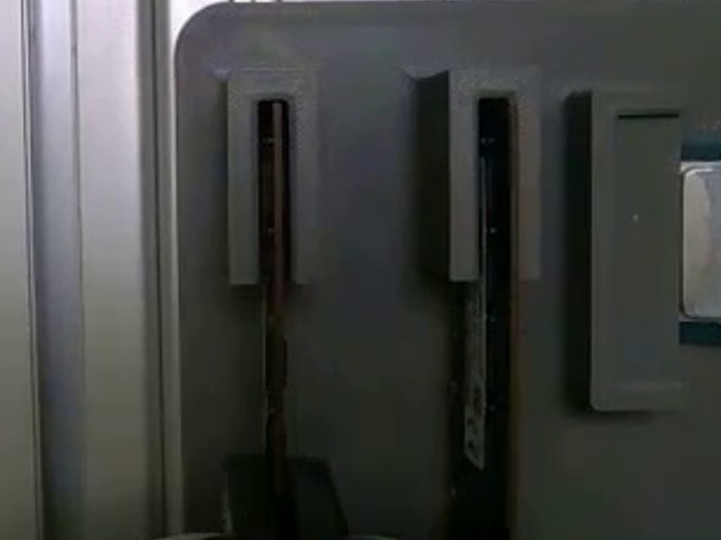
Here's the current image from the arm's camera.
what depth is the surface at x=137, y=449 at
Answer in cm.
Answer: 17.9 cm.
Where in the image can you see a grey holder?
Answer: x=372, y=52
